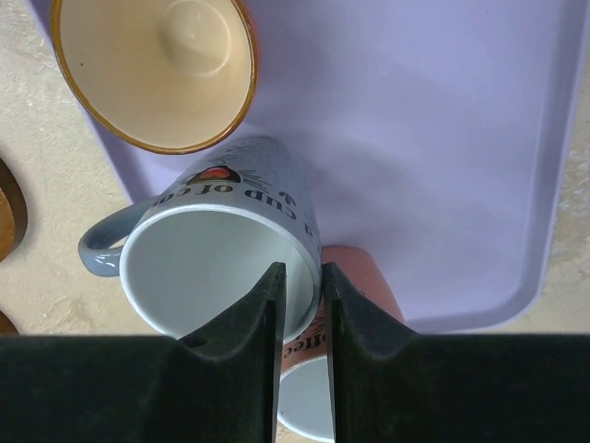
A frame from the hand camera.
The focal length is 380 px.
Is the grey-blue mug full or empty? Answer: It is empty.
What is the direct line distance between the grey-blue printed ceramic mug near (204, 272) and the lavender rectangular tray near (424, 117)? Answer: 126 millimetres
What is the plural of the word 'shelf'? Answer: Shelves
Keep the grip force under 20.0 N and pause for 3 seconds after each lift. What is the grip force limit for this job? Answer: 20.0 N
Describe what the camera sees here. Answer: A black gripper reaches in from the bottom of the view, over a grey-blue printed mug and a pink one. A cream, brown-rimmed cup or bowl sits near the top, and a lavender tray lies on a pale, stone-like surface. Parts of brown objects show at the left edge.
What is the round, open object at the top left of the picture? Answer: It is a cream-coloured cup or bowl with a brown rim.
